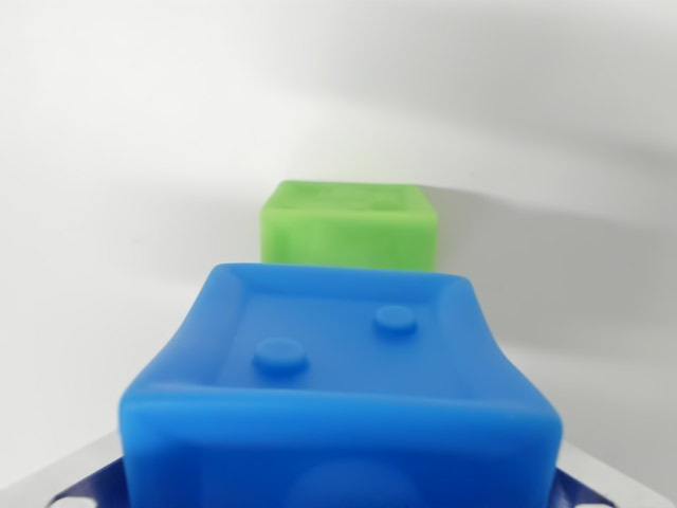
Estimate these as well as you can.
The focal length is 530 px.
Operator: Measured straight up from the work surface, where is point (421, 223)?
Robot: Approx. 2.0 inches
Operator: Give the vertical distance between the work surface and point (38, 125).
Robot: Approx. 0.0 inches
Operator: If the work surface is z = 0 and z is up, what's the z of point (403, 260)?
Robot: Approx. 2.0 inches
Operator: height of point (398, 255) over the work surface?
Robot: Approx. 2.0 inches
